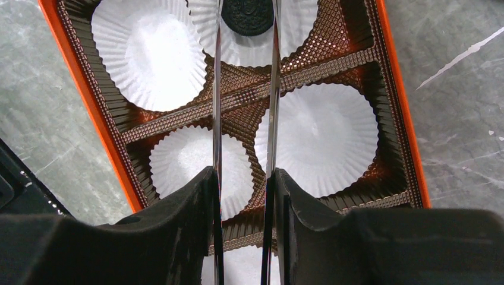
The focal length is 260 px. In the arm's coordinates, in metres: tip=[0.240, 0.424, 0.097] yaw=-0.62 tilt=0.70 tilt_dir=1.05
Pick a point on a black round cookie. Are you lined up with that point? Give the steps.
Black round cookie: at (247, 14)
Spot straight below the gripper: (256, 150)
Gap right in the image ≈ -0.007 m
Gap up in the image ≈ 0.106 m
Image right, in the arm's axes = (cos(yaw), sin(yaw)) = (cos(-0.62), sin(-0.62)) = (0.814, -0.581)
Image up, in the arm's axes = (-sin(yaw), cos(yaw)) = (0.581, 0.814)
Move = gap right × image right + gap up × image up = -0.007 × (0.814, -0.581) + 0.106 × (0.581, 0.814) = (0.056, 0.090) m
Target = tip + move = (0.240, 0.424) + (0.056, 0.090) = (0.296, 0.514) m
Distance to move = √(0.056² + 0.090²) = 0.106 m
Lined up (within 0.02 m)? 0.106 ≥ 0.02, so no
